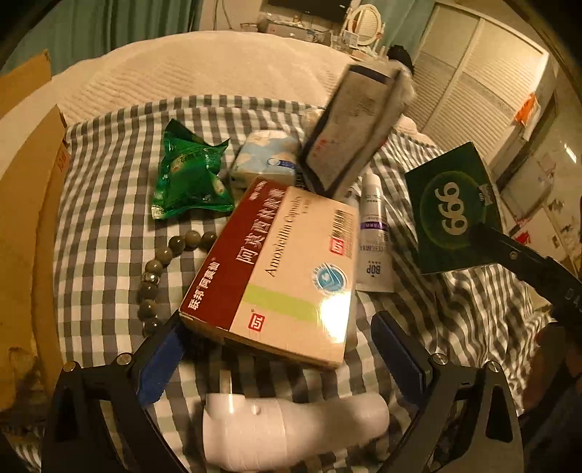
Give me the range from the camera to point x=338, y=300. Give it in millimeters.
99 millimetres
How far from the camera would you say point x=261, y=375 is? Give it in millimeters.
112 millimetres
please estimate depth for point x=361, y=297
Give it in millimeters.
151 millimetres
